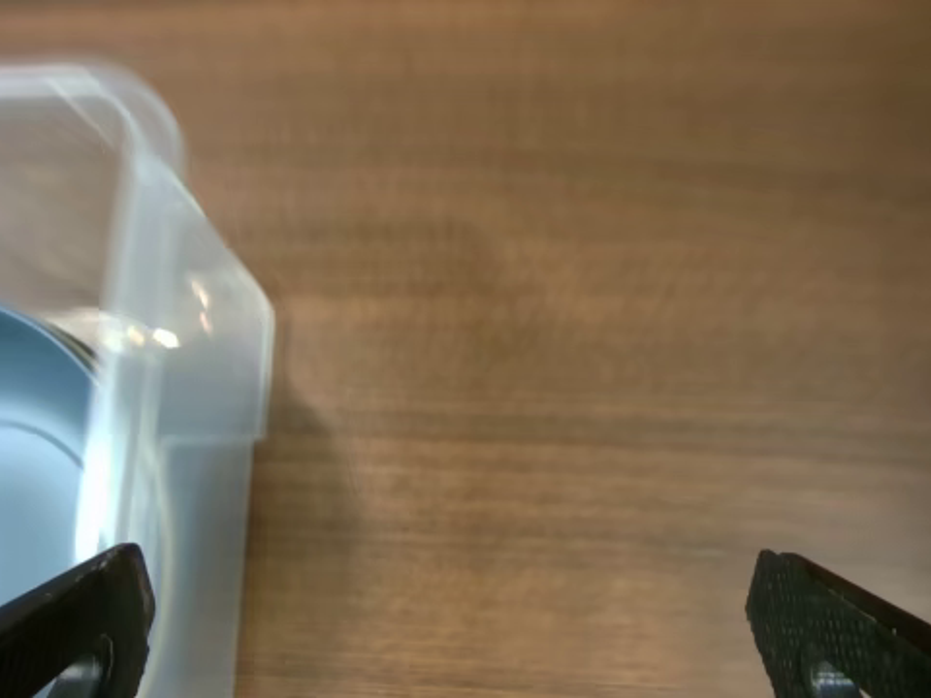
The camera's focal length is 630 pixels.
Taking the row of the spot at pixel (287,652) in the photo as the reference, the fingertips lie above it.
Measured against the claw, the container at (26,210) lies left.
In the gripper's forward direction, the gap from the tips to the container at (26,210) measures 0.15 m.
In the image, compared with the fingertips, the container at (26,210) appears higher.
